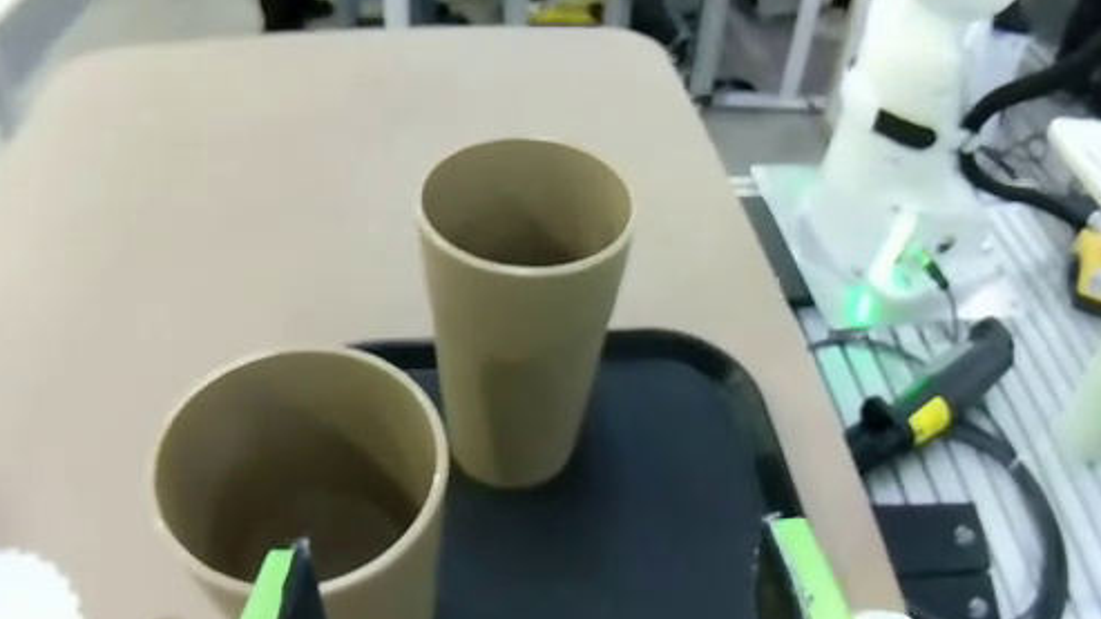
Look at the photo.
Would you mind estimating how wide the tan paper cup located at (525, 222) is? about 6.8 cm
